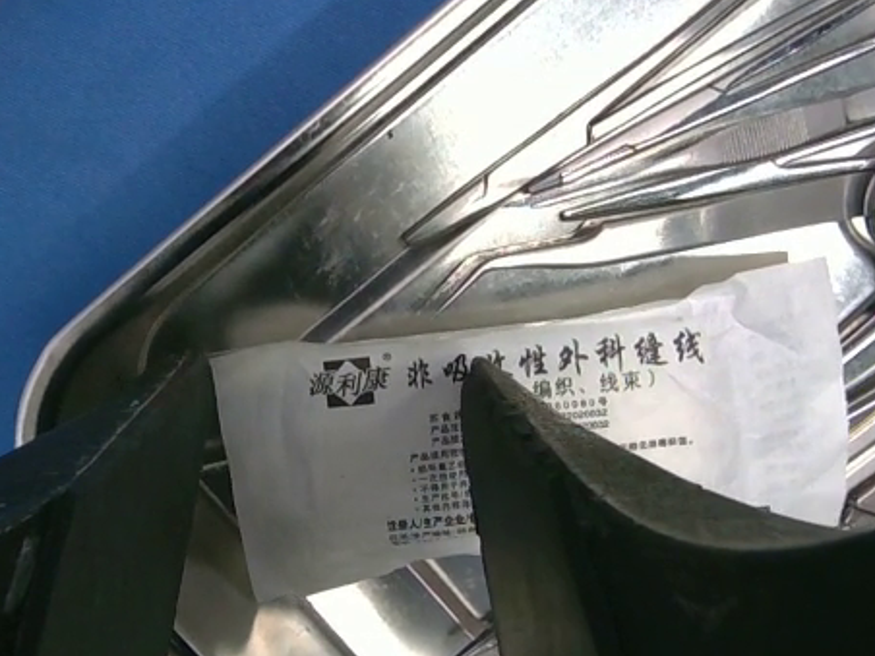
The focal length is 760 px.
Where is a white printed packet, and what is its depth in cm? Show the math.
Position in the image: (717, 384)
Edge pixels: (231, 472), (843, 389)
Size in pixels = sqrt((843 - 231)^2 + (472 - 389)^2) = 618 px
True size ≈ 12.7 cm
Distance = focal length * true size / size in pixels = 760 * 12.7 / 618 = 15.6 cm
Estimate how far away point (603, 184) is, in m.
0.158
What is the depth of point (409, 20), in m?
0.157
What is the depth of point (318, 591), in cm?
16.3
